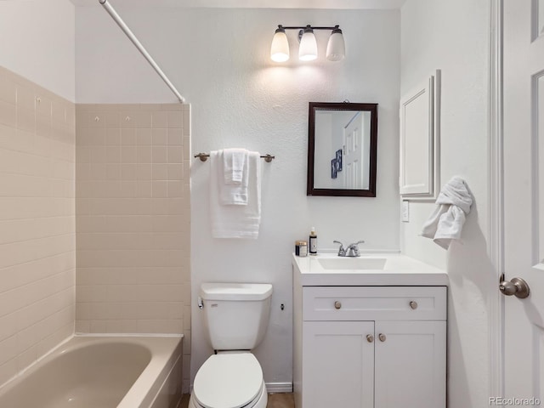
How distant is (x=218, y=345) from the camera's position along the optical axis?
1761 millimetres

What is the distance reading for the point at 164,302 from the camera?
6.35 feet

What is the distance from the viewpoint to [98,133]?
6.27 ft

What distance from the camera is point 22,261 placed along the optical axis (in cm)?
150

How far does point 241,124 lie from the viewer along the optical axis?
1948 mm

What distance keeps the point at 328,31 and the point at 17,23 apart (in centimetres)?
171

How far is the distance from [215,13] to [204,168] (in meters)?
1.01

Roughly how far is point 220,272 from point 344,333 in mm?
876

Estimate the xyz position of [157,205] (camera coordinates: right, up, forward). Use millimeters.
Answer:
(-736, -8, 1926)

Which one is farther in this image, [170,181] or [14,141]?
[170,181]

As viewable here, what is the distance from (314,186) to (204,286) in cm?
93

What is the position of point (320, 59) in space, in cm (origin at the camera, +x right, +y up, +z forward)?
(31, 94, 196)

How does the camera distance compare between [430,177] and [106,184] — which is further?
[106,184]

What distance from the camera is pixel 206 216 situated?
1.94 m

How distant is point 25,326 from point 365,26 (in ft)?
8.61

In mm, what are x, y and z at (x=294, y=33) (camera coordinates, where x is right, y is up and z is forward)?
(147, 1110, 1947)

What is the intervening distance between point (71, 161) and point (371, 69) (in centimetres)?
201

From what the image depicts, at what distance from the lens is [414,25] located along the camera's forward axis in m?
1.77

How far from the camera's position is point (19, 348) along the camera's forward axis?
58.6 inches

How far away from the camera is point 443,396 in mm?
1423

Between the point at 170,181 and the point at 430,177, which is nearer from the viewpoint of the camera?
the point at 430,177
